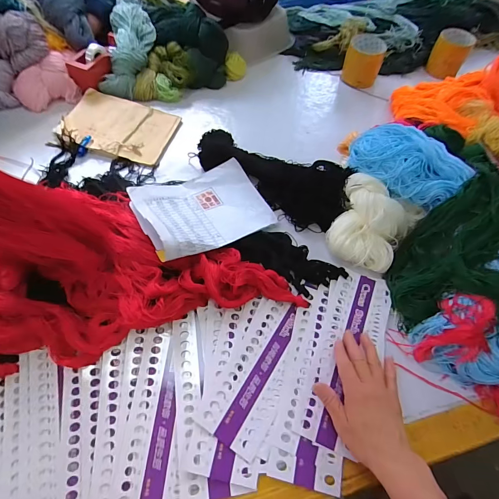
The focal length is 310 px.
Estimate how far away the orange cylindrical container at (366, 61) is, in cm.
74.6
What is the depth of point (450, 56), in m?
0.739
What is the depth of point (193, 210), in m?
0.472
